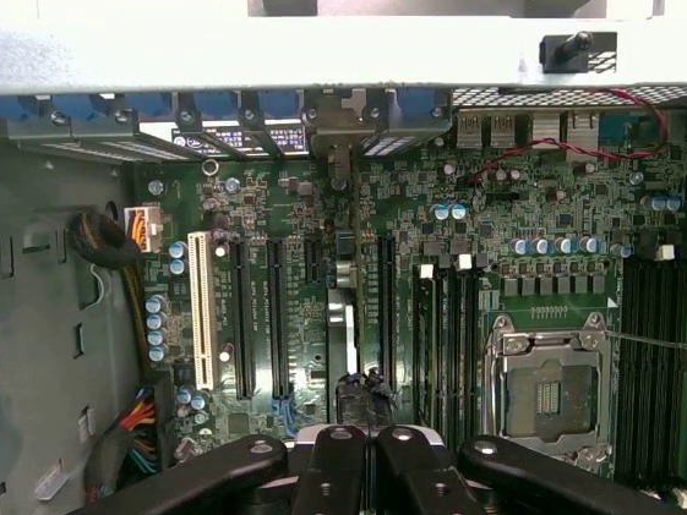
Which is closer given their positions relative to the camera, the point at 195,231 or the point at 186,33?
the point at 186,33

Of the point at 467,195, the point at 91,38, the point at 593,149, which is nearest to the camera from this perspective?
the point at 91,38

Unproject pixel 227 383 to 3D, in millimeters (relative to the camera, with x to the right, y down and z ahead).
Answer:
(-66, 72, 275)

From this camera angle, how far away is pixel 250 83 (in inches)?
4.50

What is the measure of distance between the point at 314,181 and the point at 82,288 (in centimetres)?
12.6

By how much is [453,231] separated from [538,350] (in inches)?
3.35

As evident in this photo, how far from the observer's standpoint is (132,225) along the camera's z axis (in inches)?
9.31

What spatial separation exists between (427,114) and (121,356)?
7.83 inches

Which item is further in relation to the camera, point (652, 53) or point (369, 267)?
point (369, 267)

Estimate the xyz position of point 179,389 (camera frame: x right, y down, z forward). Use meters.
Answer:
(-0.092, 0.074, 0.270)

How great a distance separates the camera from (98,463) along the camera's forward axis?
0.212 m

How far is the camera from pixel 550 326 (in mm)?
281

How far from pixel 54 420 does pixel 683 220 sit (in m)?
0.336

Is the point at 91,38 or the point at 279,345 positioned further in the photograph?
the point at 279,345

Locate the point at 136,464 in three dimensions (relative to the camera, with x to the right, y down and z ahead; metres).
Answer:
(-0.105, 0.105, 0.244)

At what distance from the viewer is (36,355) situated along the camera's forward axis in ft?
0.590

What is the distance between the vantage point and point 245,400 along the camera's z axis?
10.92 inches

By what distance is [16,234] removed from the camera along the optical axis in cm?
16.9

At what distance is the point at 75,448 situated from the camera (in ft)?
0.673

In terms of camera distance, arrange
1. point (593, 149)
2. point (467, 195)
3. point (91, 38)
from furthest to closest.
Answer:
point (467, 195), point (593, 149), point (91, 38)

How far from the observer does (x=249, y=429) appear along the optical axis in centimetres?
28.0

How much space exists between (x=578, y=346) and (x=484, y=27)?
0.224m
